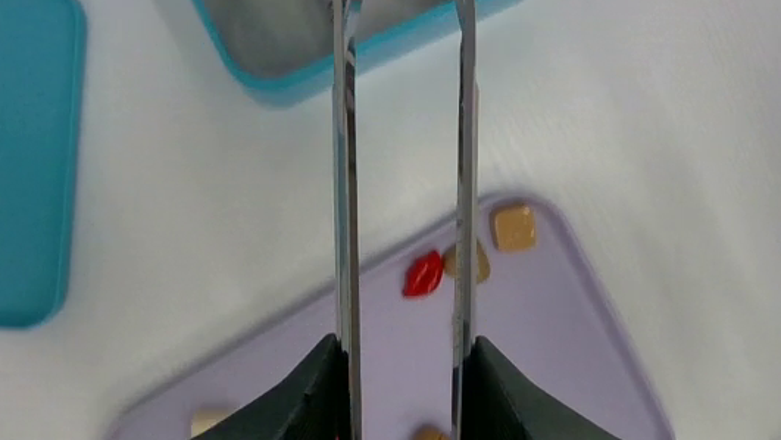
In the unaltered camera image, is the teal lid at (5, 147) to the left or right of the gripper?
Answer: Left
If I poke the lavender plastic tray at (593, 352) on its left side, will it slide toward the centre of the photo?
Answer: No
